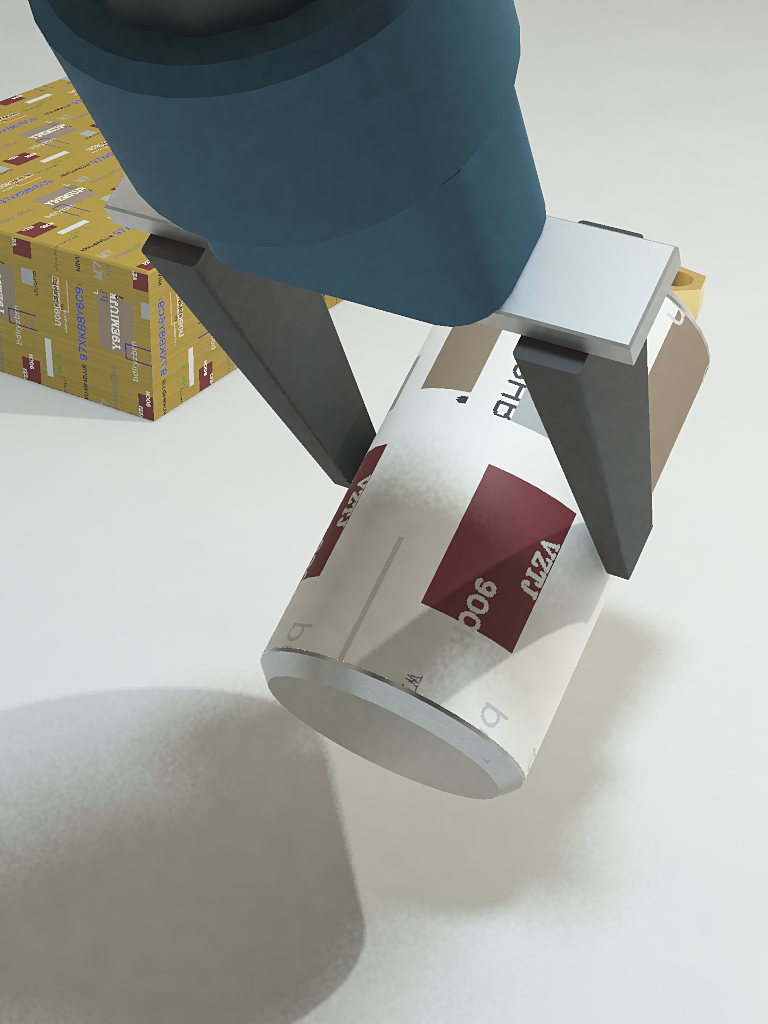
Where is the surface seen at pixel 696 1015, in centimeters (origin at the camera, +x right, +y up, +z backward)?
(7.1, -11.5, -38.6)

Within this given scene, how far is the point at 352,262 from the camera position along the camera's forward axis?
28.5 centimetres

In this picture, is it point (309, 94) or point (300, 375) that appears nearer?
point (309, 94)

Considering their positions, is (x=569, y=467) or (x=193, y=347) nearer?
(x=569, y=467)

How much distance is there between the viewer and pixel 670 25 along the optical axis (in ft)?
3.661

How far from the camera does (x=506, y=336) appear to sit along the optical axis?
1.268ft

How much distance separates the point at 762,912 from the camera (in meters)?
0.415

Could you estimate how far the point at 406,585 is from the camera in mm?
363

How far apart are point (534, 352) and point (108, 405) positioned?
0.360m

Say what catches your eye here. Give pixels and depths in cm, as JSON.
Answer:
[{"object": "can", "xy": [461, 568], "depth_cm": 36.4}]

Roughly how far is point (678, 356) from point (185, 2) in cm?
20.0

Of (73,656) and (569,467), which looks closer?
(569,467)

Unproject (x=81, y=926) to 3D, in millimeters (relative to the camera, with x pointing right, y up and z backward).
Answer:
(-72, -99, -403)

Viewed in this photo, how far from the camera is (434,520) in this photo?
36.9 centimetres

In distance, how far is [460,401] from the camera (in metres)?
0.382

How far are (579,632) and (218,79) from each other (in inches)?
7.43

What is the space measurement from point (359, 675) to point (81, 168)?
381 millimetres

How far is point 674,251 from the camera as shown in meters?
0.288
